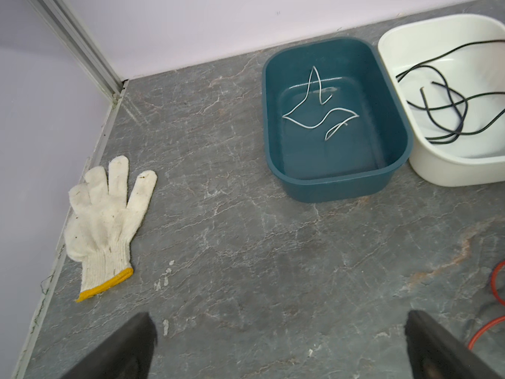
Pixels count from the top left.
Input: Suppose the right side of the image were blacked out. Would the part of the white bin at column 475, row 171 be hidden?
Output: Yes.
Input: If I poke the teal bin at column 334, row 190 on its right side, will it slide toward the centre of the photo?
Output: Yes.
